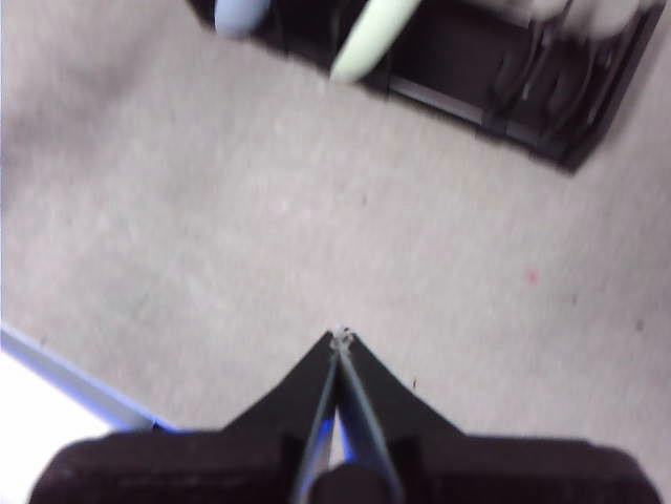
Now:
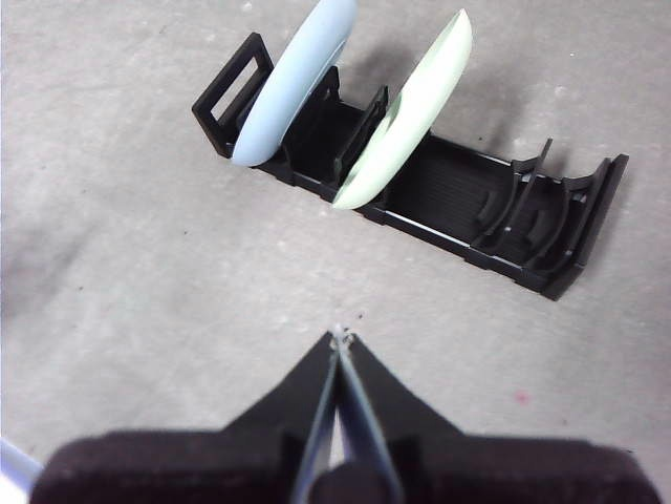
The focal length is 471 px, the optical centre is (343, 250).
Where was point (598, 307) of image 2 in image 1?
[617, 181]
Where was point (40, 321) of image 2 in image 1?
[35, 216]
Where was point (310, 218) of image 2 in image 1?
[308, 95]
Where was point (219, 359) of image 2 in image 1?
[221, 248]
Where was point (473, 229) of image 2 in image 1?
[487, 97]
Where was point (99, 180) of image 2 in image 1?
[76, 62]
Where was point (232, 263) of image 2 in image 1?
[226, 148]
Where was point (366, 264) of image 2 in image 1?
[369, 144]
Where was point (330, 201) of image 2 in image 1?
[328, 73]
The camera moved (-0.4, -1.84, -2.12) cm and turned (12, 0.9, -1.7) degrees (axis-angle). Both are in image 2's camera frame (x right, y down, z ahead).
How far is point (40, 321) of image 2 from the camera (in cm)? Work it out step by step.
In image 1: (35, 216)
Lens distortion: small
Corrected for the turn = (35, 216) rotated by (-12, -0.9, 1.7) degrees = (22, 306)
Disparity in x = 22 − 40 = -18 px
Pixels from centre = 22 − 343 = -321 px
Depth = (focal length × move right − pixels from centre × move ahead) / disparity = (471 × (-0.4) − (-321) × (-2.12)) / (-18) = (-188.4 − 680.52) / (-18) = -868.92 / (-18) = 48.3 cm
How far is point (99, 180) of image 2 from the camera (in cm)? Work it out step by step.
In image 1: (76, 62)
Lens distortion: small
Corrected for the turn = (76, 62) rotated by (-12, -0.9, 1.7) degrees = (86, 161)
Disparity in y = 161 − 180 = -19 px
Pixels from centre = 161 − 250 = -89 px
Depth = (focal length × move down − pixels from centre × move ahead) / disparity = (471 × (-1.84) − (-89) × (-2.12)) / (-19) = (-866.64 − 188.68) / (-19) = -1055.32 / (-19) = 55.5 cm
